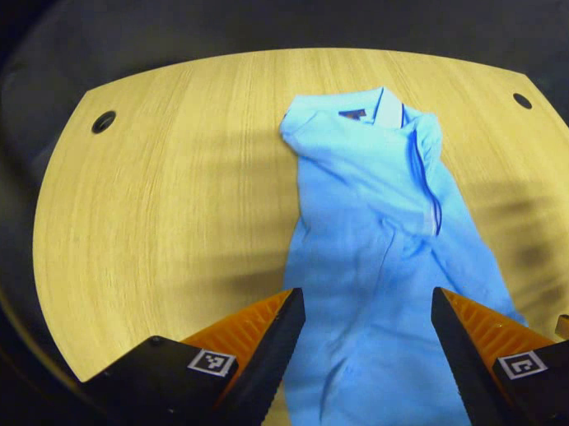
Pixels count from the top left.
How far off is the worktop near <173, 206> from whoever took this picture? 12.3 in
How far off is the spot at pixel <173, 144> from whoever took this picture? 13.8 in
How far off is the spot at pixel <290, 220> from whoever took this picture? 11.4 in
